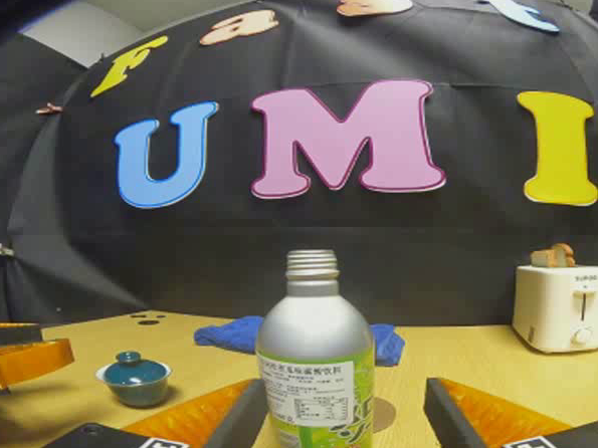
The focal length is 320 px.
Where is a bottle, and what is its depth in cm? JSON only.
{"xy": [316, 346], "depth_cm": 14.9}
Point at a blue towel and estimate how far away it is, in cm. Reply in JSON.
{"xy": [230, 336], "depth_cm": 47.4}
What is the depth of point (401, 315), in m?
0.598
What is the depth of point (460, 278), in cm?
56.5
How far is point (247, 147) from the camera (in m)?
0.583
